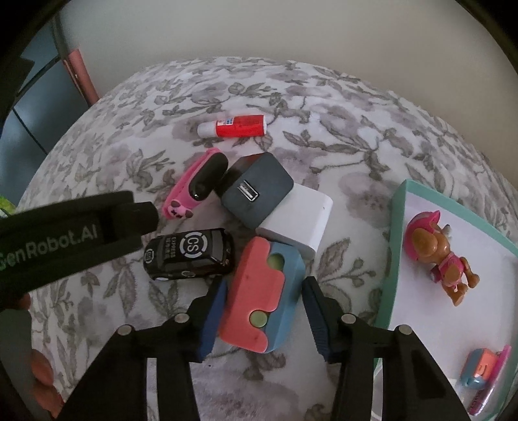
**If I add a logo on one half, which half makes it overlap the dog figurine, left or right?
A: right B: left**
A

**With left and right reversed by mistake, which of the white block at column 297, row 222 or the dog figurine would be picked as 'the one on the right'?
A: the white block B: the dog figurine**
A

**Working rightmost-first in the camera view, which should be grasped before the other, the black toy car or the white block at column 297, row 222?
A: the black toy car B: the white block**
B

